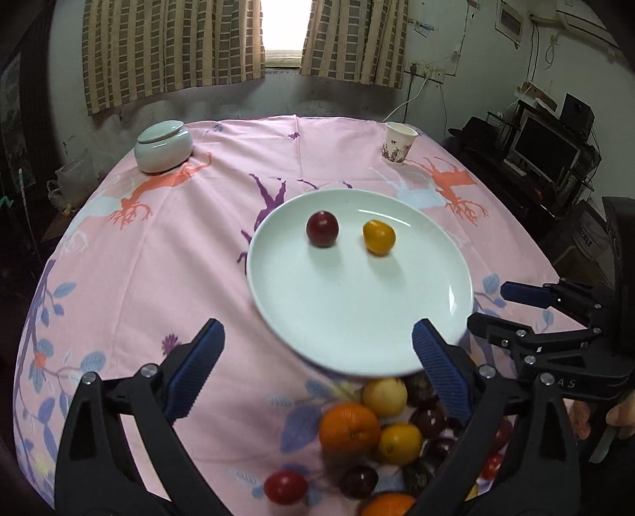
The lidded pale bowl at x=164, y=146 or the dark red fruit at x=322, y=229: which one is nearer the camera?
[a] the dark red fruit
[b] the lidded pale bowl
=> a
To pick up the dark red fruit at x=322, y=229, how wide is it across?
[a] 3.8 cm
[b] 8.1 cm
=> a
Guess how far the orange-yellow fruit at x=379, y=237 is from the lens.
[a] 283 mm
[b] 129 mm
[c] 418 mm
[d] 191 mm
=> a
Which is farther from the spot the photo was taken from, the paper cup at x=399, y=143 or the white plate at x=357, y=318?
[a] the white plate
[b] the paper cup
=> b
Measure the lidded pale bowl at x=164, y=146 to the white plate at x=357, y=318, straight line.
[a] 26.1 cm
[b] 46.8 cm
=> b
